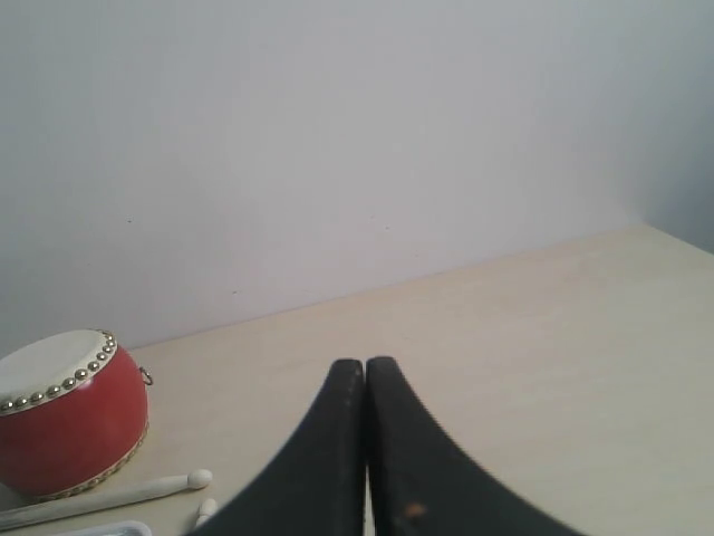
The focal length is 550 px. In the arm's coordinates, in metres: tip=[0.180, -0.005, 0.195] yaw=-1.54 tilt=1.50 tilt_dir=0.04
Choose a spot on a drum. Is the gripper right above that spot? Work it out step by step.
Drum: pixel (70, 429)
Where the gripper would land: below the picture
Offset right in the picture ≈ -0.265 m
Offset up in the picture ≈ 0.254 m
Picture right, in the arm's axes = (cos(yaw), sin(yaw)) = (cos(-1.54), sin(-1.54)) = (0.031, -1.000)
Picture up, in the arm's axes = (-sin(yaw), cos(yaw)) = (1.000, 0.031)
Move = offset right × picture right + offset up × picture up = -0.265 × (0.031, -1.000) + 0.254 × (1.000, 0.031) = (0.246, 0.273) m
Goal = tip + move = (0.180, -0.005) + (0.246, 0.273) = (0.426, 0.268) m
Length of the move = √(0.246² + 0.273²) = 0.367 m
Lined up (within 0.02 m)? 0.367 ≥ 0.02, so no
